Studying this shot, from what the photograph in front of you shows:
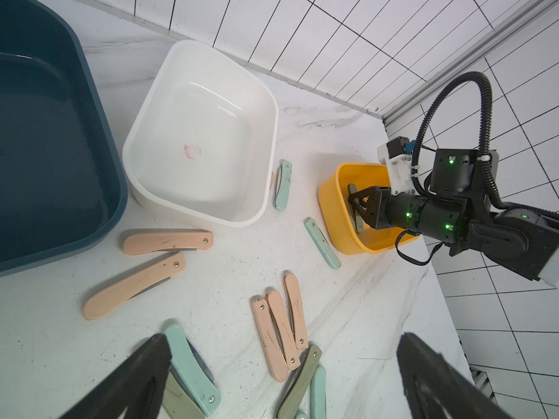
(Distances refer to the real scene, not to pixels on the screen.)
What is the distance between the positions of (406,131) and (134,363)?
871 mm

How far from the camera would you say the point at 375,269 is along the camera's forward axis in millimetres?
488

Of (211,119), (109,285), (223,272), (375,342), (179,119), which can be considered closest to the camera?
(109,285)

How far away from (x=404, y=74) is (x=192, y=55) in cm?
58.3

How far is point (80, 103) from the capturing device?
0.26 metres

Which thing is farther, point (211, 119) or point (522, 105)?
point (522, 105)

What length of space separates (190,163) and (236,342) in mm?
230

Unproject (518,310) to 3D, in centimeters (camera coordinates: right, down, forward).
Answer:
(55.9, 22.3, 55.2)

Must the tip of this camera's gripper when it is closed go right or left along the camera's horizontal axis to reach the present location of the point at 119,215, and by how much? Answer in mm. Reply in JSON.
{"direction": "left", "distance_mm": 142}

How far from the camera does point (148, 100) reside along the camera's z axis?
0.26 meters

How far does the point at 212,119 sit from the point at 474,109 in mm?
684

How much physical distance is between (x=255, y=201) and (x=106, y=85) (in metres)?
0.24

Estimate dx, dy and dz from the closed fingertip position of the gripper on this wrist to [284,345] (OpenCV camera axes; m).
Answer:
(0.007, 0.119, 0.218)

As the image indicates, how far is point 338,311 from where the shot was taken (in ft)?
1.30

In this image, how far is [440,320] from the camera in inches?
22.21

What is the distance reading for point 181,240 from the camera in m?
0.28

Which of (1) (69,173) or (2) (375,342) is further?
(2) (375,342)

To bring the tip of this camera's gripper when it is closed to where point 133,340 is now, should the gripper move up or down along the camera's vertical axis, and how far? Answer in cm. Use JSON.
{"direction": "down", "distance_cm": 7.3}

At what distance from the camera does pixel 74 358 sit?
0.686 feet

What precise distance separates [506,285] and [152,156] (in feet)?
2.61

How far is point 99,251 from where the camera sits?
0.799ft

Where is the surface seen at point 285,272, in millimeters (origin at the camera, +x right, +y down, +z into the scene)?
(10, 91, 363)

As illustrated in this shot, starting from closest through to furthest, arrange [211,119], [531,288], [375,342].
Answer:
[211,119]
[375,342]
[531,288]

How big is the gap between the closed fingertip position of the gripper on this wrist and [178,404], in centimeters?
21.3

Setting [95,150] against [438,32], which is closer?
[95,150]

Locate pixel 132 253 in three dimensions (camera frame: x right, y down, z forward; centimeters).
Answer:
(-15.9, 4.5, 25.3)

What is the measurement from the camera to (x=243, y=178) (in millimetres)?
374
